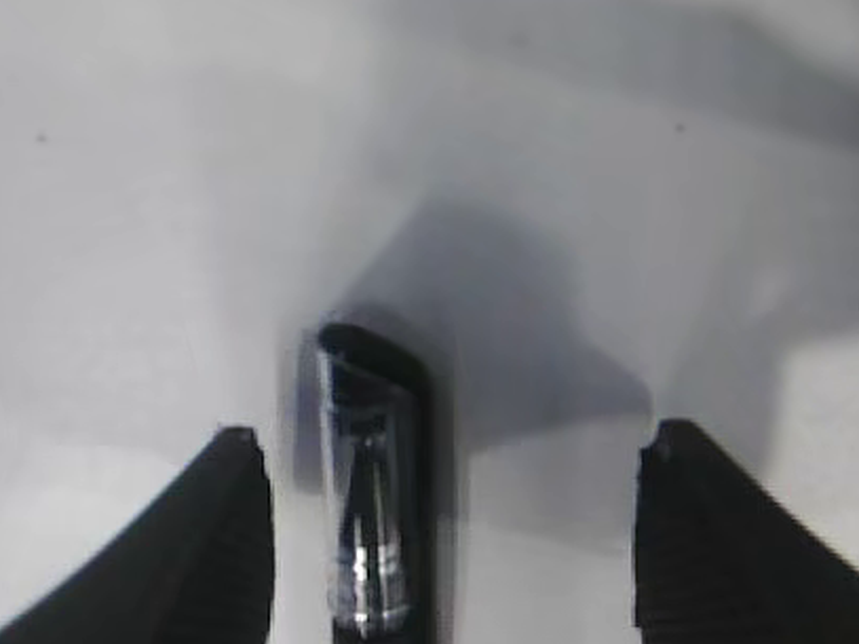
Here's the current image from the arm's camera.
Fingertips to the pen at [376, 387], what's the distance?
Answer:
The gap is 12 millimetres.
